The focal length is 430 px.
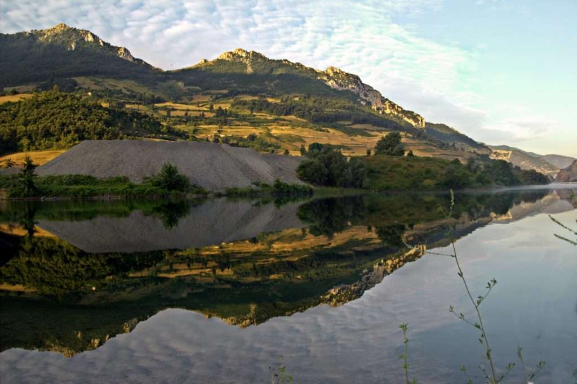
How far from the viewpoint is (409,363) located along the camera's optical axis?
302 inches

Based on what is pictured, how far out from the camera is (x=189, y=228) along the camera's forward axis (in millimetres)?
29406

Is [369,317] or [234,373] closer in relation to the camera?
[234,373]

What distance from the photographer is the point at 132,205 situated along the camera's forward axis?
54.9 m

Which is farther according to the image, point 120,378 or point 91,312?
point 91,312

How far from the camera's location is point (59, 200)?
67312mm

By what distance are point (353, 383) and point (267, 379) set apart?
1392 millimetres

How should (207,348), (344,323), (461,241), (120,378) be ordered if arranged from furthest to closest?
(461,241) > (344,323) > (207,348) > (120,378)

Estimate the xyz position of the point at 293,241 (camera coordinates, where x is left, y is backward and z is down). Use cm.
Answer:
(-30, -2412, 279)

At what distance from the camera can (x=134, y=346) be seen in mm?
8602

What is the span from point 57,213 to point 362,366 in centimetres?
4198

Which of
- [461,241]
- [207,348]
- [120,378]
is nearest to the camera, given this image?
[120,378]

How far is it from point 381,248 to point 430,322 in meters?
11.0

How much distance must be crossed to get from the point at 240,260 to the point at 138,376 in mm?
11090

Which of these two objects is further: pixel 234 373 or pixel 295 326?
pixel 295 326

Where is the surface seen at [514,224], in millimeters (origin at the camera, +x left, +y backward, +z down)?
(-17133, -32375, 2460)

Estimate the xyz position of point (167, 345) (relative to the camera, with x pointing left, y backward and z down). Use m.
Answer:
(2.45, -8.63, 3.11)

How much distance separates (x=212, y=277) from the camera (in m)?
15.0

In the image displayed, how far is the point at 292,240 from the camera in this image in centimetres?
2458

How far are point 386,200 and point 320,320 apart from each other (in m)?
59.9

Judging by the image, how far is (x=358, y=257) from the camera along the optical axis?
1869 centimetres

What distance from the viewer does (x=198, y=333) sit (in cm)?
941

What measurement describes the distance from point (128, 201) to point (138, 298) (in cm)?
5628
